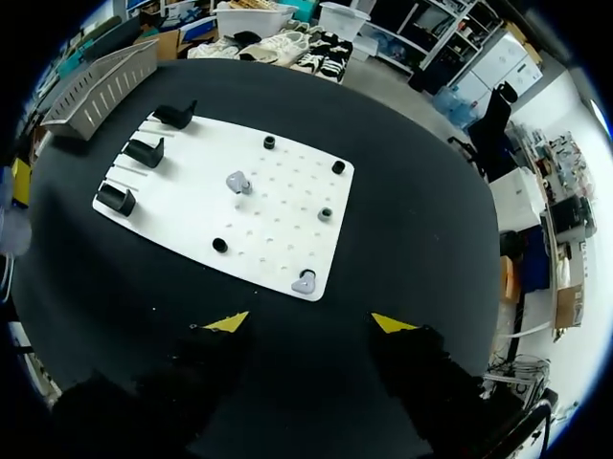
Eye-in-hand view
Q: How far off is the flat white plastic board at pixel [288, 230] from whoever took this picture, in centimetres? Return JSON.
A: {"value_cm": 18.6}
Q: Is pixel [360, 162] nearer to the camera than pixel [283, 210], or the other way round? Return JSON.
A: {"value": "pixel [283, 210]"}
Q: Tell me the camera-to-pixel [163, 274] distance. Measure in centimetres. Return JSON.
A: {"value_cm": 15.4}
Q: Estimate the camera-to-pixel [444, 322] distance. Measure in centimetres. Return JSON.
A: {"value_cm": 21.3}
